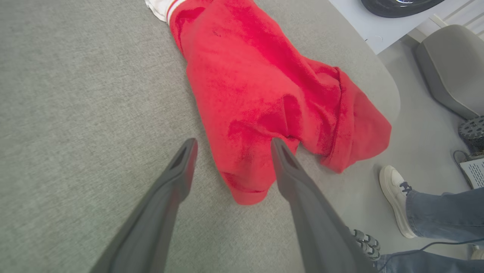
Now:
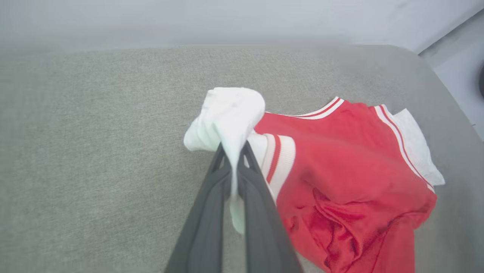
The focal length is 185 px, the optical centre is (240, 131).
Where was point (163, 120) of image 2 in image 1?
out of view
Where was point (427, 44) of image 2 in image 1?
out of view
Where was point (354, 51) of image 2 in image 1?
out of view
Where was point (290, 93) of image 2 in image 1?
out of view
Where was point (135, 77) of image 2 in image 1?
out of view
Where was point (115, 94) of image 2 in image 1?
out of view
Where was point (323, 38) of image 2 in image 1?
out of view
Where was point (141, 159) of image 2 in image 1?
out of view
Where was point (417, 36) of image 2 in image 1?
out of view
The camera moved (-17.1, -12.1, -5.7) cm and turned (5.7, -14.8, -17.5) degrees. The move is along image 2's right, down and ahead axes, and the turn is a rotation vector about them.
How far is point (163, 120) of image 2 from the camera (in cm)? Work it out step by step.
In image 1: out of view, so can't triangulate
Depth by eye ≈ 22.6 cm
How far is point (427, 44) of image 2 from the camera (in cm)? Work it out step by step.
In image 1: out of view, so can't triangulate
Depth by eye ≈ 81.0 cm
